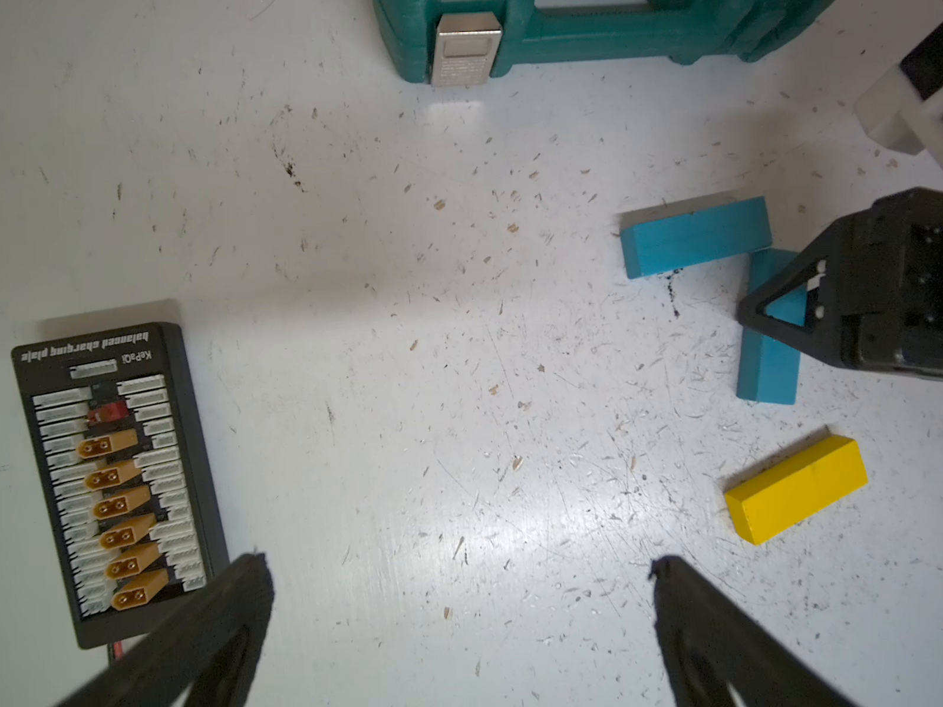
### Work out how much the end effector should move sideways and vertically to point at the blue block at x=719, y=231. Give it in m.
0.157 m to the right, 0.040 m up

### How far is the black charging board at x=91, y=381 from where the picture was taken, in m?
0.193 m

### Which way should I jog the tool to line it up with the black charging board, left or right?
Left

### Would you say the yellow block at x=822, y=475 is left or right of the gripper?
Right

